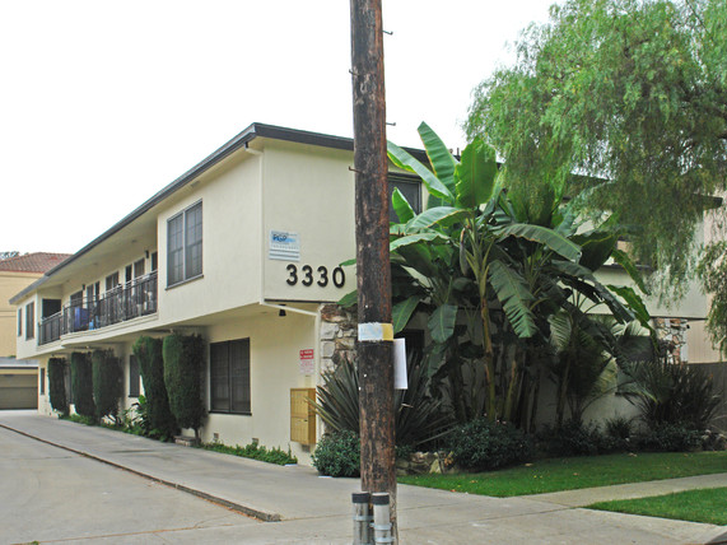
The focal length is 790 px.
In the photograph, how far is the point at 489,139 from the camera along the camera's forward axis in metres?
12.3

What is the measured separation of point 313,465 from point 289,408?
2.00 m

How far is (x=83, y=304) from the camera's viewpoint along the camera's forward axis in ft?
97.7

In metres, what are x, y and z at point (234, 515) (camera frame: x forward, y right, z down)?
(9.43, -1.53, 2.90)

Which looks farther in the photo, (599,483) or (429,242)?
(429,242)

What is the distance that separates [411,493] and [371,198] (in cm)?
554

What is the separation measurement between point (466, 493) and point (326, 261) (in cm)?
536

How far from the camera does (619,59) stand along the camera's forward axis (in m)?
10.2

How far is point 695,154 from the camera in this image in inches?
420

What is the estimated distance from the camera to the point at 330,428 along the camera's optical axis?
13.5m

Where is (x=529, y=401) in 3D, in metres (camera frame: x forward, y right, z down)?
(15.93, 3.35, 2.62)

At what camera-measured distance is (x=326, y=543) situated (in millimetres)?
7798

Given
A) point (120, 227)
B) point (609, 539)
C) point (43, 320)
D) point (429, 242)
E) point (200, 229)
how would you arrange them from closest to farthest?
point (609, 539)
point (429, 242)
point (200, 229)
point (120, 227)
point (43, 320)

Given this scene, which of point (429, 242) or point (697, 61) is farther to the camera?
point (429, 242)

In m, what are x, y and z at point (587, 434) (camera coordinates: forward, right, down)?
(15.00, 4.28, 3.10)

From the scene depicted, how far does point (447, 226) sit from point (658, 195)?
3743mm

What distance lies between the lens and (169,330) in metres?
19.7

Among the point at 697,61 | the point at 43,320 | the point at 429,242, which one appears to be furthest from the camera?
the point at 43,320

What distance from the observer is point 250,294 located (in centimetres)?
1414

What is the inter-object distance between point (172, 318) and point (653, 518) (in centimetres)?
1219

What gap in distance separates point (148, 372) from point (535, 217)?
11.1m

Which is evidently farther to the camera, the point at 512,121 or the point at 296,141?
the point at 296,141

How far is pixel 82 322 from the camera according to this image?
26978mm
